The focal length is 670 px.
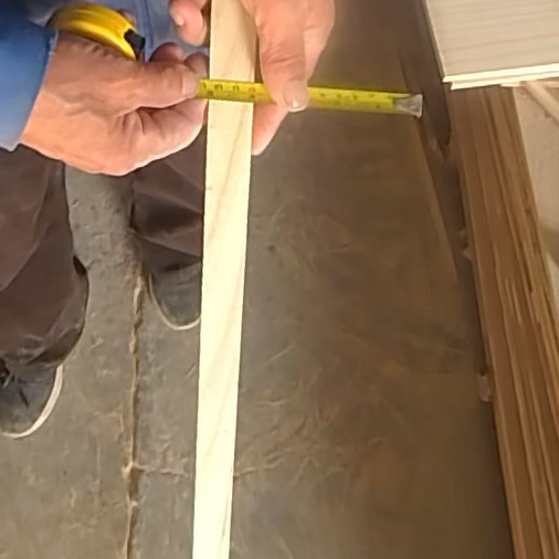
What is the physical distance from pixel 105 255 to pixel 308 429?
0.45 m

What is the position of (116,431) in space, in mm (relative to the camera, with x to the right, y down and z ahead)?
(-259, 231, 1100)

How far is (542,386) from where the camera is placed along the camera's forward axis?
1050 millimetres

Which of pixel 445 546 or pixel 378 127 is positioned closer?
pixel 445 546

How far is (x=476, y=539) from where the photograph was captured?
3.562 feet

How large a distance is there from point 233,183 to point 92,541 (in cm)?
80.7

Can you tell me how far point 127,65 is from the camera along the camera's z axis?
33.7 cm

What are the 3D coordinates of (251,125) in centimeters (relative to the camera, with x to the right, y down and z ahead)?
(-1.8, -9.5, 40.1)

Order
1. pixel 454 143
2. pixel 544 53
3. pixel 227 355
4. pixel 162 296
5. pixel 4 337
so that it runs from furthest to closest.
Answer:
1. pixel 454 143
2. pixel 162 296
3. pixel 544 53
4. pixel 4 337
5. pixel 227 355

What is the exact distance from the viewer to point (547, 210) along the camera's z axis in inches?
39.76

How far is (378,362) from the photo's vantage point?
3.831 feet

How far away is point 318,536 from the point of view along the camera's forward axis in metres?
1.08

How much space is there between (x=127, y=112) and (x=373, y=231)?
94.1 cm

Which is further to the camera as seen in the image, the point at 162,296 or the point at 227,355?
the point at 162,296

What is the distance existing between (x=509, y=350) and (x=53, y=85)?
0.95m

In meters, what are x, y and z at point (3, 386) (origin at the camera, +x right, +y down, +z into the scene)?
(-0.425, 0.158, 1.056)

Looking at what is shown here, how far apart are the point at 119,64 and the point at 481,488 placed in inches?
38.05

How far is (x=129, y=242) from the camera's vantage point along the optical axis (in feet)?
3.92

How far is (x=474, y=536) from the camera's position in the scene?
1.09 meters

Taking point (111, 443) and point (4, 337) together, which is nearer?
point (4, 337)

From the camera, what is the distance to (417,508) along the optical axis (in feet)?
3.62

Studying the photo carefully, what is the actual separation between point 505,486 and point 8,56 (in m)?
1.00

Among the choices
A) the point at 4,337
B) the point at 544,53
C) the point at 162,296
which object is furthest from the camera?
the point at 162,296
